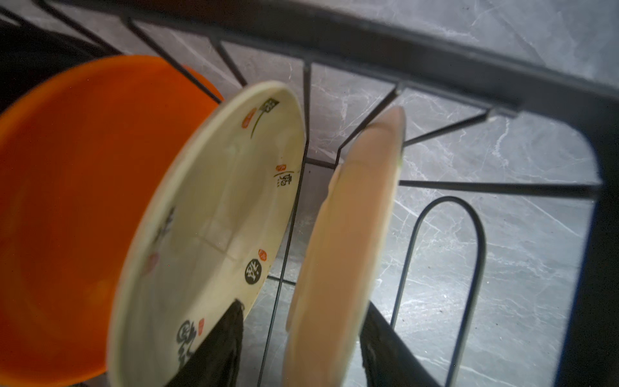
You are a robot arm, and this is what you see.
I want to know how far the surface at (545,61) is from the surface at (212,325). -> approx. 334 mm
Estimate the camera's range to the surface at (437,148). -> approx. 200 mm
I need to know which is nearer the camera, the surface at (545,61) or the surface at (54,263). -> the surface at (54,263)
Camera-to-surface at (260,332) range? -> approx. 211 mm
